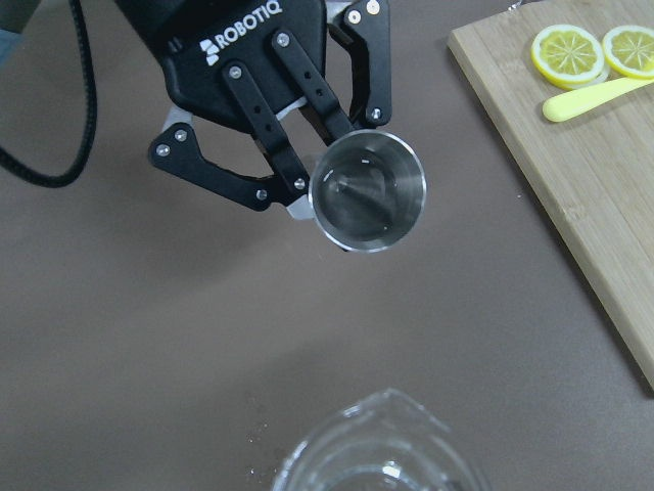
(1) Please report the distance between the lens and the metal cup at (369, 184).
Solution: The camera is 20.7 centimeters from the metal cup at (369, 184).
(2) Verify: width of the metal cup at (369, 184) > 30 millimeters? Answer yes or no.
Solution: Yes.
